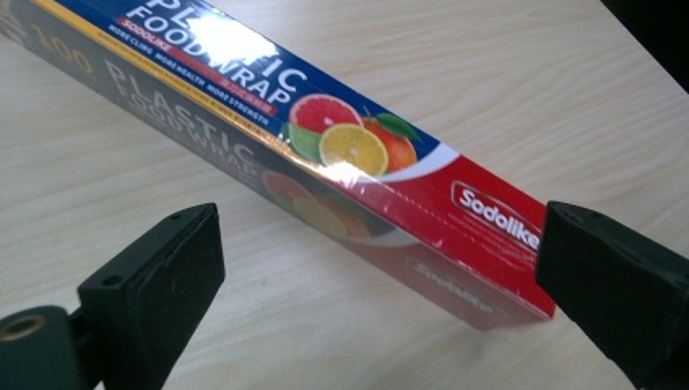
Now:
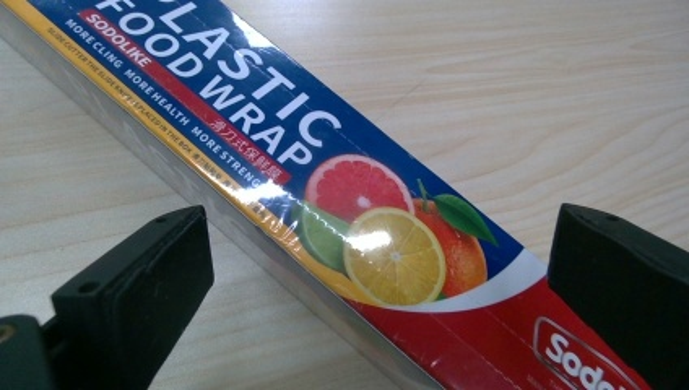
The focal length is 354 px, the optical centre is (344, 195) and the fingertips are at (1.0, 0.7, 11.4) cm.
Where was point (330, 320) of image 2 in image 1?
[316, 221]
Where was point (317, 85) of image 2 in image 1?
[286, 53]
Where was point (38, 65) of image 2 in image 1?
[74, 70]
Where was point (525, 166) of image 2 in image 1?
[454, 109]
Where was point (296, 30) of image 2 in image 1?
[263, 26]
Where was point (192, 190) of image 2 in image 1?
[208, 135]
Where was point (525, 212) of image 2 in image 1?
[457, 141]
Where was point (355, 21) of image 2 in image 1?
[307, 16]
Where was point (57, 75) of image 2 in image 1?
[94, 71]
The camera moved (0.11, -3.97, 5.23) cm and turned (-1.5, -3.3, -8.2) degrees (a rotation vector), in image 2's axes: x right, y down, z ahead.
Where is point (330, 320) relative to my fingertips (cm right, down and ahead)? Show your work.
In image 1: (316, 221)
Lens distortion: small
With the camera's turn undone = (316, 221) rotated by (1.5, 3.3, 8.2) degrees = (334, 209)
Parallax in y = 209 - 320 = -111 px
Pixels from centre = 209 - 195 = 14 px
Depth = (focal length × move down - pixels from centre × move ahead) / parallax = (354 × (-3.97) - 14 × 5.23) / (-111) = (-1405.38 - 73.22) / (-111) = -1478.6 / (-111) = 13.3 cm
Right of the camera = (x - centre x) × depth / focal length = (330 - 344) × 13.3 / 354 = -0.5 cm
Down from the camera = (y - centre y) × depth / focal length = (320 - 195) × 13.3 / 354 = 4.7 cm
Offset = (right, down, depth) - fingertips = (-0.5, 4.7, 13.3) - (1.0, 0.7, 11.4) = (-1.5, 4.0, 1.9) cm
Would closing now pinch that exact spot? no
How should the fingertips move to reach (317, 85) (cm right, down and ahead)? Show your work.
In image 1: (286, 53)
Lens distortion: small
With the camera's turn undone = (286, 53) rotated by (1.5, 3.3, 8.2) degrees = (328, 38)
Parallax in y = 38 - 85 = -47 px
Pixels from centre = 38 - 195 = -157 px
Depth = (focal length × move down - pixels from centre × move ahead) / parallax = (354 × (-3.97) - (-157) × 5.23) / (-47) = (-1405.38 - (-821.11)) / (-47) = -584.27 / (-47) = 12.4 cm
Right of the camera = (x - centre x) × depth / focal length = (317 - 344) × 12.4 / 354 = -0.9 cm
Down from the camera = (y - centre y) × depth / focal length = (85 - 195) × 12.4 / 354 = -3.9 cm
Offset = (right, down, depth) - fingertips = (-0.9, -3.9, 12.4) - (1.0, 0.7, 11.4) = (-1.9, -4.6, 1.0) cm
Would closing now pinch that exact spot? no
